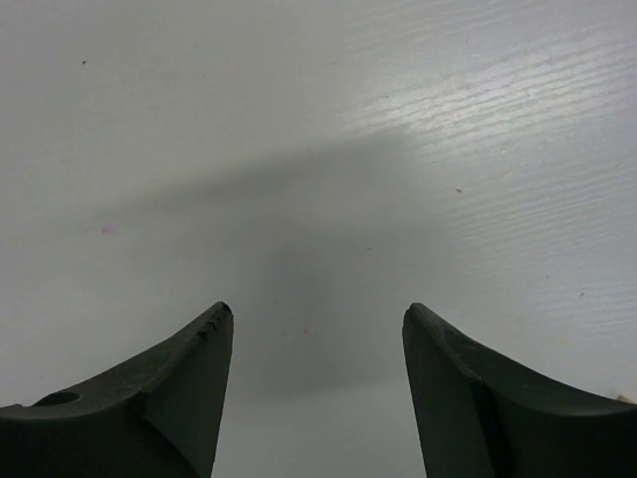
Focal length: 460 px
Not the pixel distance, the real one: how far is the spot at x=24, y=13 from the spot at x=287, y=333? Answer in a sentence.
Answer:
Measured point to point, the spot at x=24, y=13 and the spot at x=287, y=333 are 22.7 cm apart.
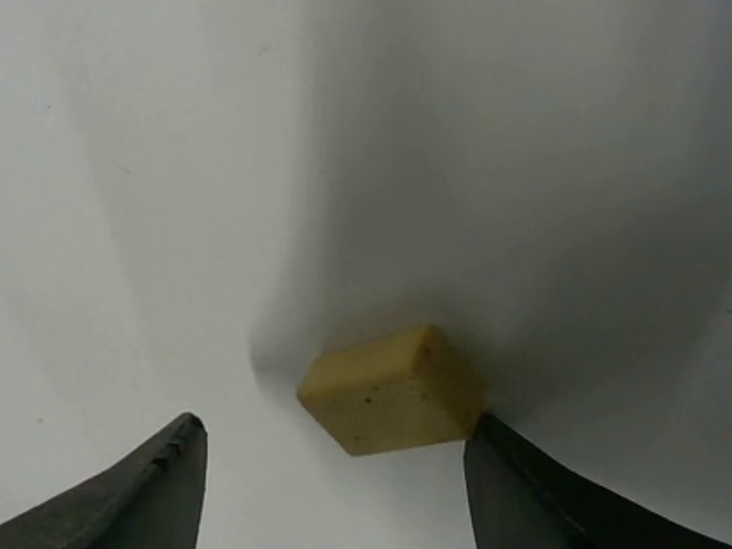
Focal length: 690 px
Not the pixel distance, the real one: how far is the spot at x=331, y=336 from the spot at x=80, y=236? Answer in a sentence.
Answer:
Measured point to point, the spot at x=331, y=336 and the spot at x=80, y=236 are 6.1 cm apart.
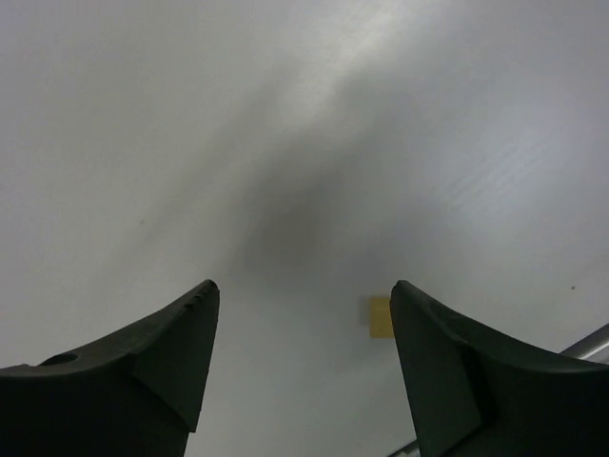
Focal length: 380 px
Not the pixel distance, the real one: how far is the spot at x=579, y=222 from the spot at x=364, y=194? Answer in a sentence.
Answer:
Measured point to point, the spot at x=579, y=222 and the spot at x=364, y=194 are 11.3 cm apart.
